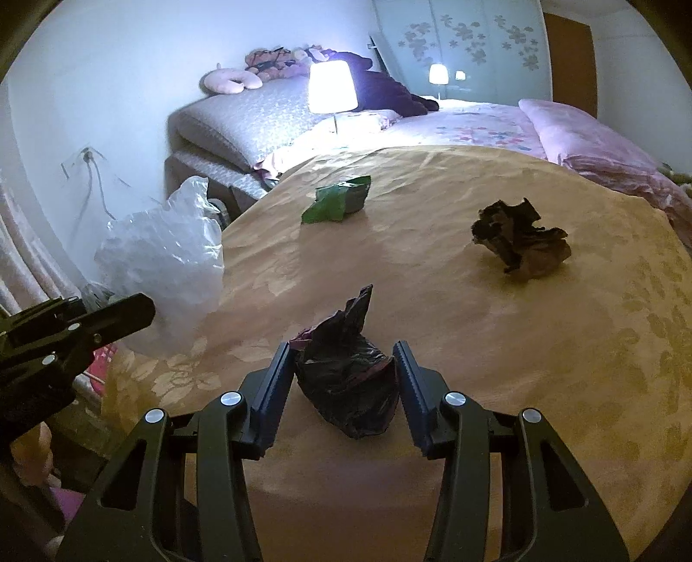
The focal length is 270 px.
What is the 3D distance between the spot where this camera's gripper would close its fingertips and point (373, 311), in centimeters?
4.0

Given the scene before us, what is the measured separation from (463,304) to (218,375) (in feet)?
0.513

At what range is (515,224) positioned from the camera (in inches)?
5.73

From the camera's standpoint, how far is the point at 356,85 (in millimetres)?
1236

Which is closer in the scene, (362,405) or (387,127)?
(362,405)

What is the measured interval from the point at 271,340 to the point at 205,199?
0.101m

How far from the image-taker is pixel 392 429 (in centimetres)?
10.8

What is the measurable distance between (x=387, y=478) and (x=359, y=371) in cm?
5.2

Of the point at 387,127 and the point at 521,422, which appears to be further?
the point at 387,127

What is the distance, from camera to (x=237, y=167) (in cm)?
97.1

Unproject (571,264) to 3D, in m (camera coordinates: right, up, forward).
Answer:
(0.176, 0.016, 0.150)

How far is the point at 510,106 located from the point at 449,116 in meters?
0.896

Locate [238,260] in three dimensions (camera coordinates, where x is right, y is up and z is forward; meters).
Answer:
(-0.095, 0.022, 0.227)

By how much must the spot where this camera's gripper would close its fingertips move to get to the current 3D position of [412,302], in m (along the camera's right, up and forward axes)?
(0.041, 0.026, 0.030)

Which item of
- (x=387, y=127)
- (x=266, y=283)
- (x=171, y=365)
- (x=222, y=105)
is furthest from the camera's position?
(x=387, y=127)

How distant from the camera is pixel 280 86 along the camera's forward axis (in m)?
1.161

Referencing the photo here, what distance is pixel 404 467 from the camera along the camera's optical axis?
0.094 m

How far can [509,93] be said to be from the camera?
216.0 centimetres

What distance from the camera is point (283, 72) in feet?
4.020

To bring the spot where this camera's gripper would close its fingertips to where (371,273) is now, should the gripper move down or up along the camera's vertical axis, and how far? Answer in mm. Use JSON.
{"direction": "up", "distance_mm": 44}

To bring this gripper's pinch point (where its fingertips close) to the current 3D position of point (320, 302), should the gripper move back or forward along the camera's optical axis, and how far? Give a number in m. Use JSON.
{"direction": "forward", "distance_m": 0.043}

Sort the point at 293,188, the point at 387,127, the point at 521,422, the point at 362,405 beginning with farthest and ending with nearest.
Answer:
1. the point at 387,127
2. the point at 293,188
3. the point at 362,405
4. the point at 521,422

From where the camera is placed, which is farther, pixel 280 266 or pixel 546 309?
pixel 280 266

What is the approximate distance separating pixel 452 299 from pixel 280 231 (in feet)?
0.557

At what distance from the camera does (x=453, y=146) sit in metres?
0.377

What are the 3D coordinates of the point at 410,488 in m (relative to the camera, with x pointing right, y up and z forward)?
(0.028, -0.087, 0.086)

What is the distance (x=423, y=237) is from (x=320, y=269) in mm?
84
